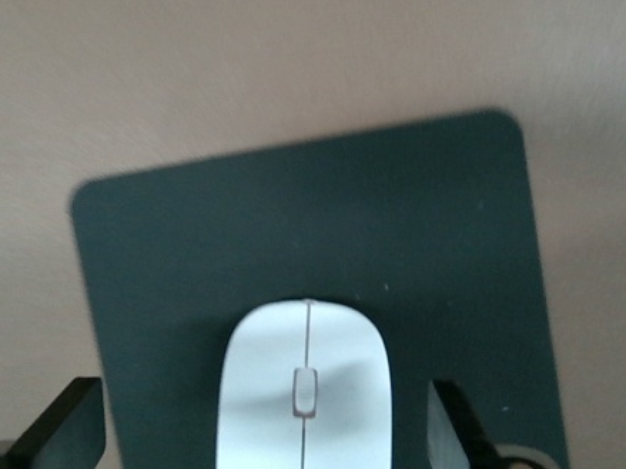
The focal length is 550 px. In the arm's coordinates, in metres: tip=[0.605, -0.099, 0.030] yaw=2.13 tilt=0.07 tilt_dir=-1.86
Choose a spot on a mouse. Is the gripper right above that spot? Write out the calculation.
Mouse: pixel (305, 424)
Where the gripper would land: (270, 394)
Offset right in the picture ~ 0.011 m
Offset up in the picture ~ -0.009 m
Picture right, in the arm's axes = (cos(yaw), sin(yaw)) = (cos(2.13), sin(2.13)) = (-0.531, 0.848)
Picture up, in the arm's axes = (-sin(yaw), cos(yaw)) = (-0.848, -0.531)
Move = offset right * picture right + offset up * picture up = 0.011 * (-0.531, 0.848) + (-0.009) * (-0.848, -0.531) = (0.002, 0.014) m
Target = tip + move = (0.605, -0.099) + (0.002, 0.014) = (0.607, -0.085) m
Length of the move = sqrt(0.002**2 + 0.014**2) = 0.014 m
Lined up (within 0.02 m)? 0.014 < 0.02, so yes
